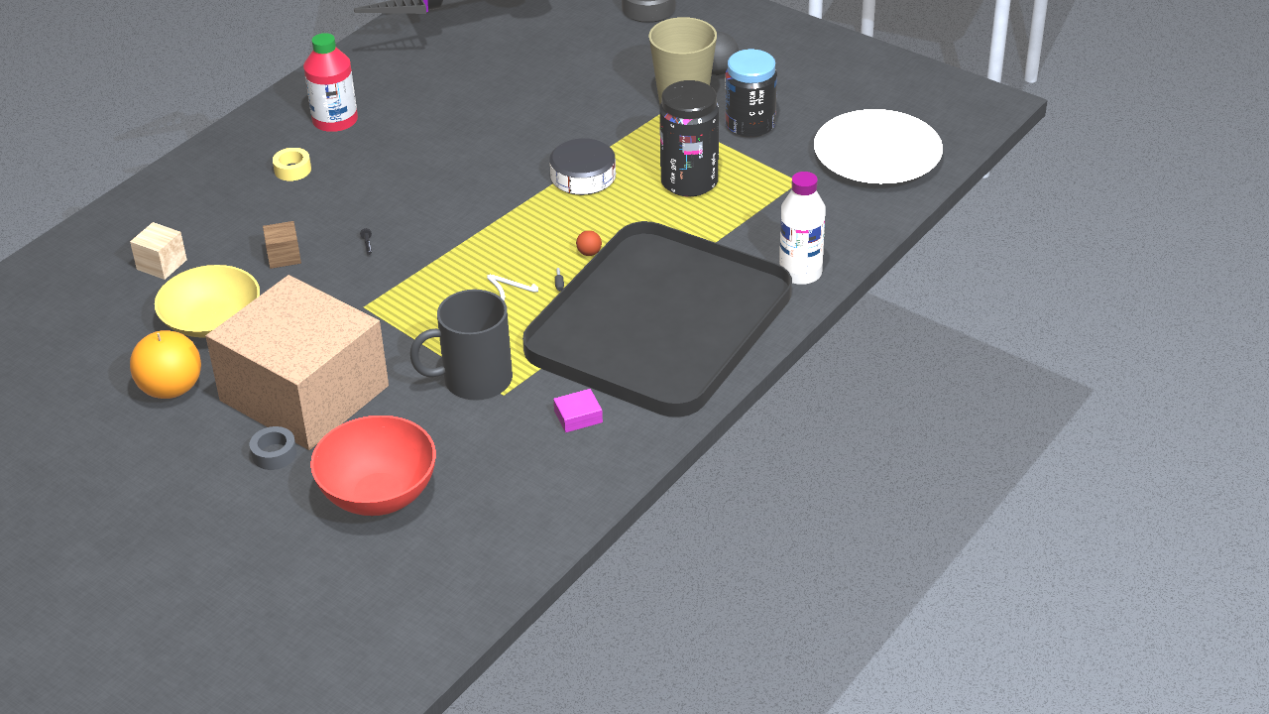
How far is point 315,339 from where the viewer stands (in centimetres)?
217.5

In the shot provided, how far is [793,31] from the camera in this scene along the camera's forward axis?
2814 mm

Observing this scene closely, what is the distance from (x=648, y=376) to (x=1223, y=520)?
1.47 metres

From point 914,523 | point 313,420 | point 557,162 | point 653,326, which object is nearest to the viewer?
point 313,420

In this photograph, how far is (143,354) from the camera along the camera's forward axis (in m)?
2.21

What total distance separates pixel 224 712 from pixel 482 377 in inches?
19.70

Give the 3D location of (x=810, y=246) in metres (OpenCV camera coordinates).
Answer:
(0.210, -0.132, 2.349)

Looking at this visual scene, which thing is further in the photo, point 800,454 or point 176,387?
point 800,454

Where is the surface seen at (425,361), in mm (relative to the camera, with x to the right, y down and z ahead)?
(-244, 5, 2294)

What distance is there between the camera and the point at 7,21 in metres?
4.61

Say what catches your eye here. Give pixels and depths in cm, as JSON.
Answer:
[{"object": "ball", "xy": [589, 243], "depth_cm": 241.3}, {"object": "plate", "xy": [878, 146], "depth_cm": 259.1}]

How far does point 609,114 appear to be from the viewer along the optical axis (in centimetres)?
266.7

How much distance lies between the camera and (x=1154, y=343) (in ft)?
12.02

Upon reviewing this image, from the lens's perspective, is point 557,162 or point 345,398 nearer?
point 345,398

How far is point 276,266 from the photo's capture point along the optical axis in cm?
243.0

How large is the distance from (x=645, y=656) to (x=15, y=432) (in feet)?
4.00

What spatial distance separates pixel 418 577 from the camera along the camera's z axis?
204.0 cm

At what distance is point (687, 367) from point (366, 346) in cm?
37.0
